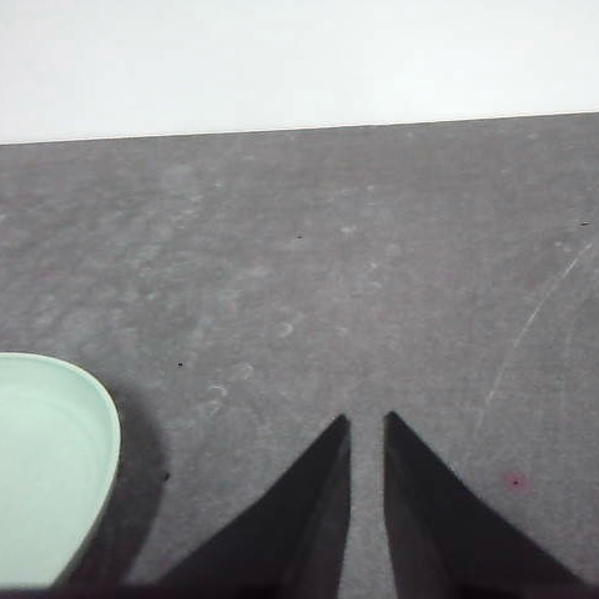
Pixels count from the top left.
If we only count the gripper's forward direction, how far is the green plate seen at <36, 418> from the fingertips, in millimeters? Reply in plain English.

Around 144 mm to go.

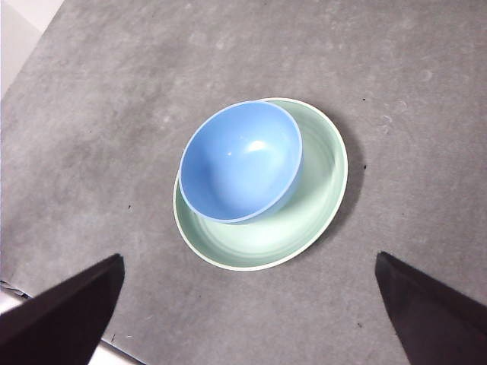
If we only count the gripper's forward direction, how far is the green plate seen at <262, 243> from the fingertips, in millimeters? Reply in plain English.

Around 203 mm to go.

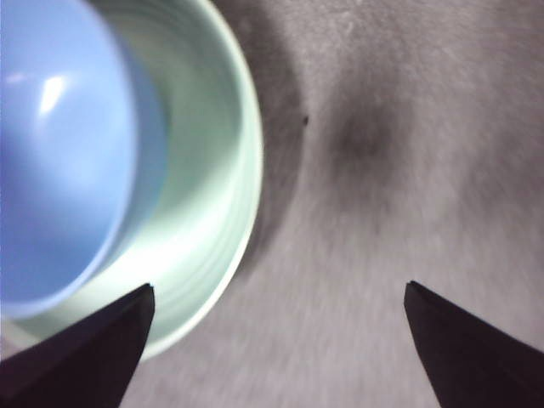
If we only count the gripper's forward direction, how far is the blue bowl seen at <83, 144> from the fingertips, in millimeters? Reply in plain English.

Around 98 mm to go.

